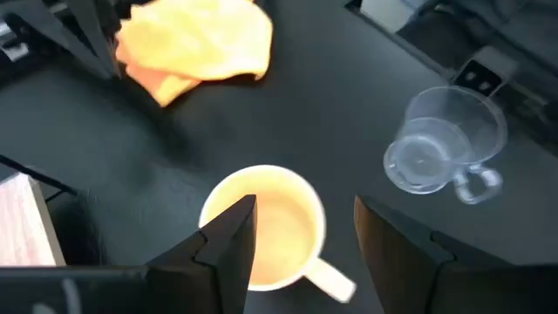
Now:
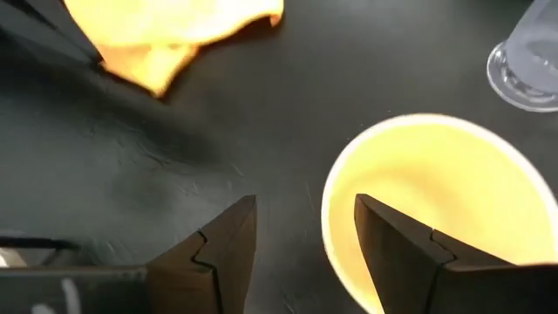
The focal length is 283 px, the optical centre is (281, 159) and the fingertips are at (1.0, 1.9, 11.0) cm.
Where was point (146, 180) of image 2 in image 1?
[138, 164]
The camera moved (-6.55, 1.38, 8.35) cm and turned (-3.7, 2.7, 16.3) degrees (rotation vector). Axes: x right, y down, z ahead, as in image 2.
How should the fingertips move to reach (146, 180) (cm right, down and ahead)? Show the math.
Match in image 1: (138, 164)
Lens distortion: small, but the parallax is too slight for a reliable depth
Depth by eye ~ 21.0 cm
Right of the camera = (x - centre x) * depth / focal length = (146 - 281) * 21.0 / 283 = -10.0 cm
Down from the camera = (y - centre y) * depth / focal length = (180 - 159) * 21.0 / 283 = 1.6 cm
Offset = (right, down, depth) - fingertips = (-10.0, 1.6, 21.0) - (1.0, 1.9, 11.0) = (-11.0, -0.3, 10.0) cm
Is that point where the fingertips would close? no
